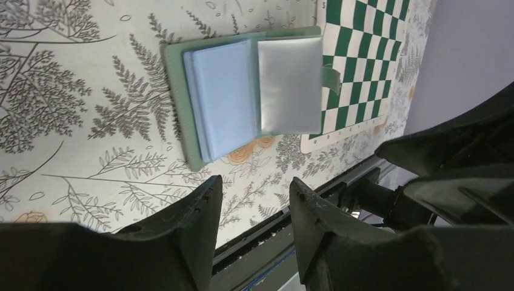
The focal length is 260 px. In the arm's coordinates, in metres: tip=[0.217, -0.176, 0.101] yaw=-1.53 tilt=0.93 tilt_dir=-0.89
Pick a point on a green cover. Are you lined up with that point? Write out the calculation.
Green cover: at (174, 63)
Where the gripper would land if it went straight down: (171, 142)
Error right in the picture ≈ 0.007 m
Error up in the picture ≈ 0.060 m
Picture right, in the arm's axes = (cos(yaw), sin(yaw)) = (cos(-1.53), sin(-1.53)) = (0.041, -0.999)
Picture up, in the arm's axes = (-sin(yaw), cos(yaw)) = (0.999, 0.041)
Move = error right × picture right + error up × picture up = 0.007 × (0.041, -0.999) + 0.060 × (0.999, 0.041) = (0.060, -0.005) m
Goal = tip + move = (0.217, -0.176) + (0.060, -0.005) = (0.277, -0.181) m
Length of the move = √(0.060² + (-0.005)²) = 0.060 m
Lined up (within 0.02 m)? 0.060 ≥ 0.02, so no
